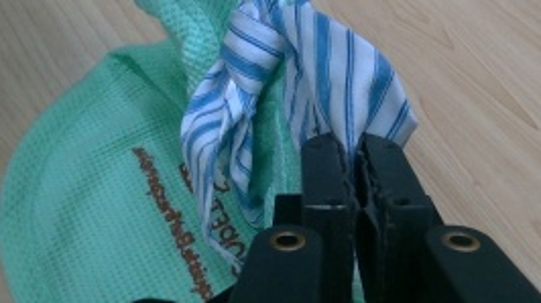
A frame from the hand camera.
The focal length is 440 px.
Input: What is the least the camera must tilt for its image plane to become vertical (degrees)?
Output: ~61°
